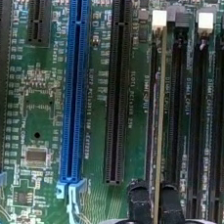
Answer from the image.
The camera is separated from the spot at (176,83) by 18.2 cm.
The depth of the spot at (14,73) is 19.4 cm.
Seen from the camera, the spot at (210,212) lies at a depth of 18.0 cm.
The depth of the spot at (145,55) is 18.6 cm.
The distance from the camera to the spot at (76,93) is 18.2 cm.
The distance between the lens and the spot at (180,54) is 18.1 cm.
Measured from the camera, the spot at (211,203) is 18.1 cm away.
